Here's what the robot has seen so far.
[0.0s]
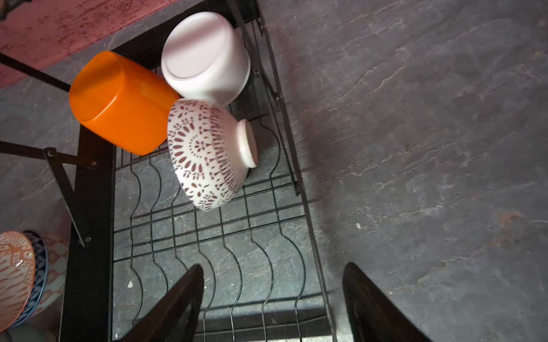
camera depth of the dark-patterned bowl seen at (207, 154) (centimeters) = 16.2
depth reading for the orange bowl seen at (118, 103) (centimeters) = 21.7
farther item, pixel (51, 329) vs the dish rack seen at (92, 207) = pixel (51, 329)
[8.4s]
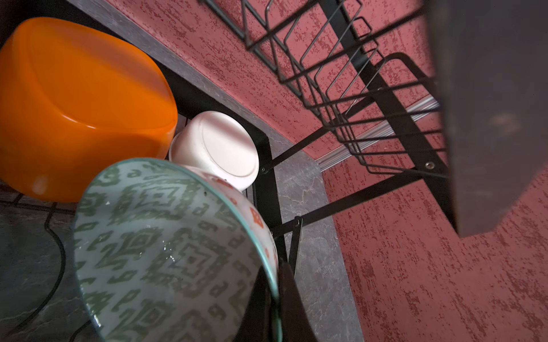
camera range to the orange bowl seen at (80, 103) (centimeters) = 11.1
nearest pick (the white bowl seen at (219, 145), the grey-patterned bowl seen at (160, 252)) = grey-patterned bowl
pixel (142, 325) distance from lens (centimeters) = 11.8
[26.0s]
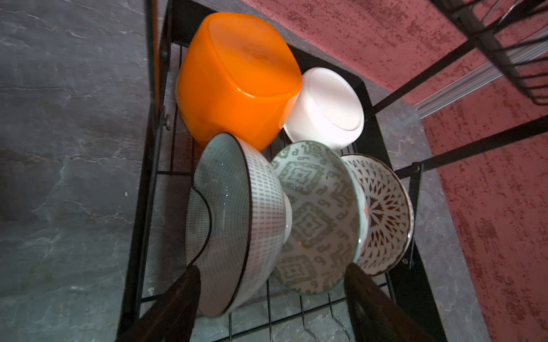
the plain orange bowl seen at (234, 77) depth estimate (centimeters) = 14.0
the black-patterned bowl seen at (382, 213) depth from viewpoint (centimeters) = 17.9
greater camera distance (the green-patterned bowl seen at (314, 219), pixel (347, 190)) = green-patterned bowl seen at (314, 219)
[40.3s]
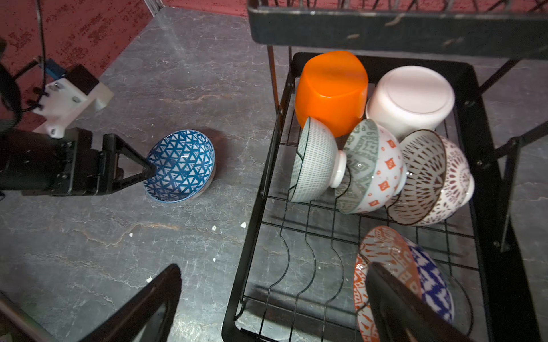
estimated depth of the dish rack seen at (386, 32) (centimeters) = 9.7
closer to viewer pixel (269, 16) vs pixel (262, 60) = pixel (269, 16)
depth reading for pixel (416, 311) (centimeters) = 6.1
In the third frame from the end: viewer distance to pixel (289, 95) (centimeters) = 47.7
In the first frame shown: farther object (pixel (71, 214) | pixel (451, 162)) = pixel (71, 214)
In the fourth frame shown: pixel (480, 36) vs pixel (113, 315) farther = pixel (480, 36)
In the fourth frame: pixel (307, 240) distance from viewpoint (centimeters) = 28.7
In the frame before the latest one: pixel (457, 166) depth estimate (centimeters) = 49.9
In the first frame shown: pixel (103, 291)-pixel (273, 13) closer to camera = pixel (103, 291)
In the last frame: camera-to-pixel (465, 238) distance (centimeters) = 26.6
